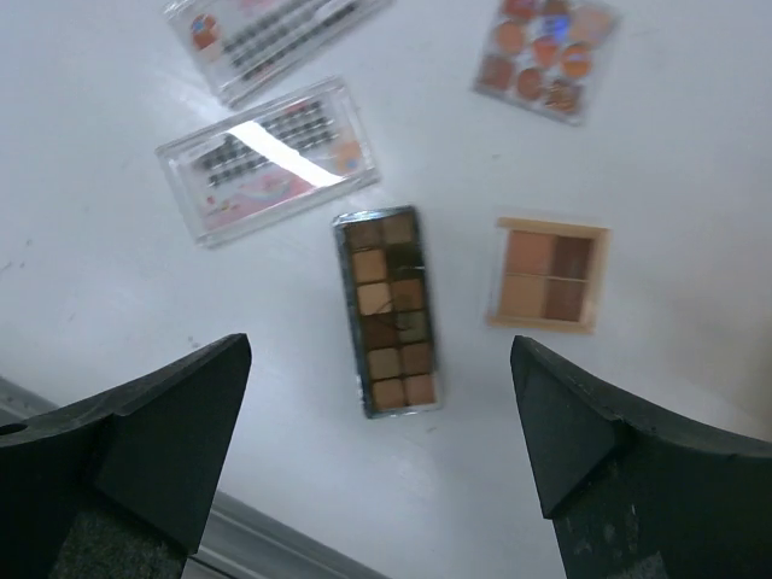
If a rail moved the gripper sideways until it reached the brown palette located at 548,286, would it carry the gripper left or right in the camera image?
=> right
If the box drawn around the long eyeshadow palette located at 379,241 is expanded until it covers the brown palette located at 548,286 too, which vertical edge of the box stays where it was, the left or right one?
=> left
